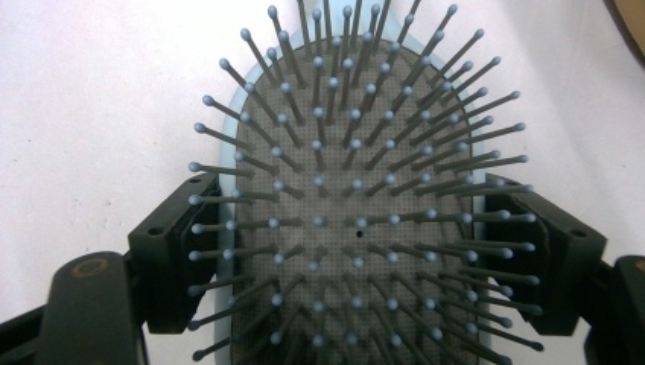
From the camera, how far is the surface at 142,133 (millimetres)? 104 millimetres
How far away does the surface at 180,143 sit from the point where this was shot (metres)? 0.104 metres
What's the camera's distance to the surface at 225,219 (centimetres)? 7.3 centimetres
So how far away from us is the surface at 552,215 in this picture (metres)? 0.063 metres
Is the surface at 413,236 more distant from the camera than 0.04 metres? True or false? true
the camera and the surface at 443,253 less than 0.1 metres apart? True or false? true
